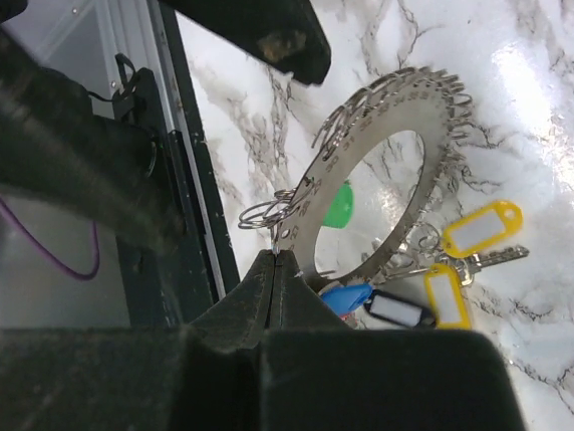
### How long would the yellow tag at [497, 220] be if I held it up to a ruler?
I'd guess 0.050m.

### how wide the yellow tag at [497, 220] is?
Somewhere near 0.022m.

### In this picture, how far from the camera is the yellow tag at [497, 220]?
Roughly 0.237m.

